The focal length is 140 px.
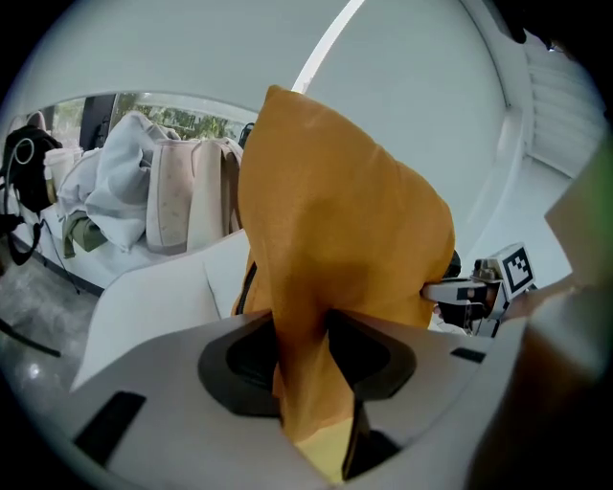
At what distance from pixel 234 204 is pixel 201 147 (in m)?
0.121

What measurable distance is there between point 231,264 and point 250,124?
0.315 m

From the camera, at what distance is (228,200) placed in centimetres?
25.5

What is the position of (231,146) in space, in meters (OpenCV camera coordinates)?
(-0.146, -0.190, 0.231)

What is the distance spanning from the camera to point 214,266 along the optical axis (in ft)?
0.586

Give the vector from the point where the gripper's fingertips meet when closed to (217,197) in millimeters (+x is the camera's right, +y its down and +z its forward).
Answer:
(-171, -140, 125)

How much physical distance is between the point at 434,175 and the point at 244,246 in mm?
923

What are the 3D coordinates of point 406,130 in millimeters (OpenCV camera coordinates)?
(394, -452, 417)

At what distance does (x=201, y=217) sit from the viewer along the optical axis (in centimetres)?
23.4

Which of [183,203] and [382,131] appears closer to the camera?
[183,203]

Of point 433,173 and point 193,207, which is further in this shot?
point 433,173

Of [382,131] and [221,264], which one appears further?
[382,131]

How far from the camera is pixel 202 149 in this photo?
0.188 metres

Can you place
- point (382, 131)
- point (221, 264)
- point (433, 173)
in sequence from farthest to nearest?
point (433, 173), point (382, 131), point (221, 264)

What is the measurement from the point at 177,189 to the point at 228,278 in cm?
18.1

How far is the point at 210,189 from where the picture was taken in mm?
220

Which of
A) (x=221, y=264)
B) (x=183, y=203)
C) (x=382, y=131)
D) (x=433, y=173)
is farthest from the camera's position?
(x=433, y=173)

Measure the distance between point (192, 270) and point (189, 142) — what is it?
0.220 meters

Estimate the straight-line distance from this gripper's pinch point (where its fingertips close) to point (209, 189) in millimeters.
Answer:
259

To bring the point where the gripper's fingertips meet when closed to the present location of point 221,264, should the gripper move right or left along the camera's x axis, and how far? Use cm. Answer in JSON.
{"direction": "left", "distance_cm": 12.6}

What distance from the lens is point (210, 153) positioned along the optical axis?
0.196 meters

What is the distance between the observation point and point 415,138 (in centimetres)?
44.0

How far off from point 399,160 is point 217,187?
25.52 inches

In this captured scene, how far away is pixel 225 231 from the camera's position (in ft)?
0.885

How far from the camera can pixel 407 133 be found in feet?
1.390

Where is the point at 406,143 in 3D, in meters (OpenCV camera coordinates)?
(0.404, -0.413, 0.448)
